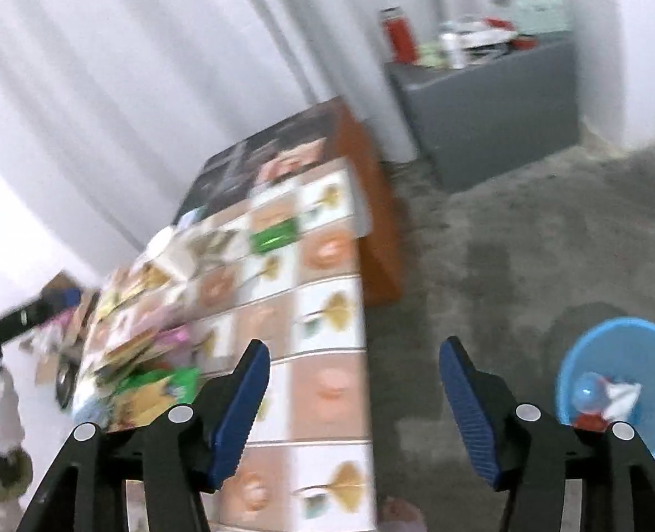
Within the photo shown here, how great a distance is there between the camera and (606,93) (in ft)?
2.323

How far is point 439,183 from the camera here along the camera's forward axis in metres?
1.098

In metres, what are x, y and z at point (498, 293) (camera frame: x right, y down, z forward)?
(0.420, 0.070, 0.774)

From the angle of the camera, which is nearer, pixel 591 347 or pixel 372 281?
pixel 591 347

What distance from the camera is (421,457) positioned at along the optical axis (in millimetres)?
632

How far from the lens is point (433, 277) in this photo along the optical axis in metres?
0.892

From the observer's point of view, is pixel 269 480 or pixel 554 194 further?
pixel 554 194

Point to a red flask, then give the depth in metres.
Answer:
(400, 35), 0.861 metres

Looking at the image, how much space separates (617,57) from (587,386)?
90.2cm

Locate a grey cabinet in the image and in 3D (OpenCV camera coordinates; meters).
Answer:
(491, 114), at (0.460, -0.435, 0.829)

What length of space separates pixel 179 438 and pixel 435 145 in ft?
3.231

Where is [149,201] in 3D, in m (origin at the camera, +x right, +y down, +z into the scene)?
(-0.772, -0.274, 1.323)

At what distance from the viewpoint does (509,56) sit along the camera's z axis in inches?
27.37

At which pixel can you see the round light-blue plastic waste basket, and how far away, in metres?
(625, 386), 0.435 metres

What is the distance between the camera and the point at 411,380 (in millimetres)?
752

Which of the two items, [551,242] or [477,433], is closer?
[477,433]

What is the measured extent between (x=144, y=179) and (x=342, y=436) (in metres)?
1.329

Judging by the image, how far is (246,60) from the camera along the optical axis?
37.69 inches

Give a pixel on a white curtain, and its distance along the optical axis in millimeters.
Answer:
(152, 35), 840 millimeters

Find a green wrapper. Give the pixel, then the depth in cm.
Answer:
(272, 236), 50.0 cm

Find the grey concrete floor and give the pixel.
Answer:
(542, 242)

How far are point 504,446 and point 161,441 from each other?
80 millimetres

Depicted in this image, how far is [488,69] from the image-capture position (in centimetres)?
73.0
